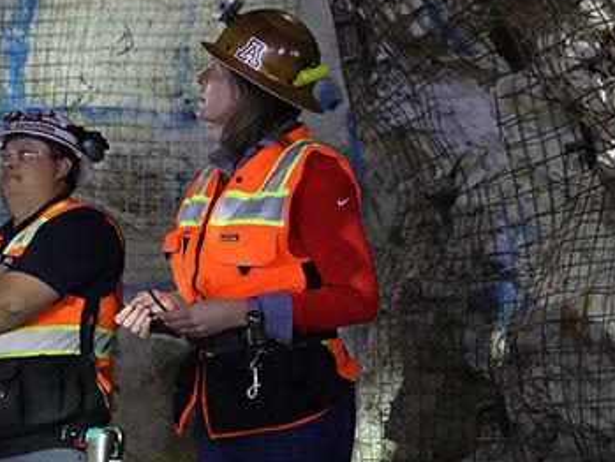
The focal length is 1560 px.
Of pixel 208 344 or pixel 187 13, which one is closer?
pixel 208 344

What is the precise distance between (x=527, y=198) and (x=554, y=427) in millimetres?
748

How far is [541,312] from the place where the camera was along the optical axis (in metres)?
4.70

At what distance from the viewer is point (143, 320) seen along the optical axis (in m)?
3.78

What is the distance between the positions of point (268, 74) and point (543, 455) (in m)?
1.58

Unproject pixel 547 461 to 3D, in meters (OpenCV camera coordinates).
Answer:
(0.73, 0.71, 4.77)

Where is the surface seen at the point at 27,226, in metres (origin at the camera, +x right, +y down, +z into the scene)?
(-0.73, -0.01, 4.20)

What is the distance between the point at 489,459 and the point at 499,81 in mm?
1208

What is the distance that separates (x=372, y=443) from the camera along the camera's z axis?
5560mm

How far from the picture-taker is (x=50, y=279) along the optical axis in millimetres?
3995

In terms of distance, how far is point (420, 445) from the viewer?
528cm

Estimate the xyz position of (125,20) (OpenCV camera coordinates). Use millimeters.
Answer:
(-733, -861, 6485)

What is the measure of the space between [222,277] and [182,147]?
2425 millimetres

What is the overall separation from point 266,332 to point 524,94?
1566mm

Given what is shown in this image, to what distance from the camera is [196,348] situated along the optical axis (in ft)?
12.8

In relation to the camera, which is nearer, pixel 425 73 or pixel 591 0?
pixel 591 0

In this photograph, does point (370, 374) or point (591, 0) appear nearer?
point (591, 0)

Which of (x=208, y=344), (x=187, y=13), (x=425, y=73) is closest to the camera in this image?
(x=208, y=344)

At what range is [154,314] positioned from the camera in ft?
12.4

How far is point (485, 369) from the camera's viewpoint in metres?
5.06

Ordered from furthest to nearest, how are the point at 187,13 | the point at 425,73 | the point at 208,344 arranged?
the point at 187,13 > the point at 425,73 > the point at 208,344

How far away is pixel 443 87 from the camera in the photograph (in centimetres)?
530

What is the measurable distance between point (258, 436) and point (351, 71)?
2295 mm
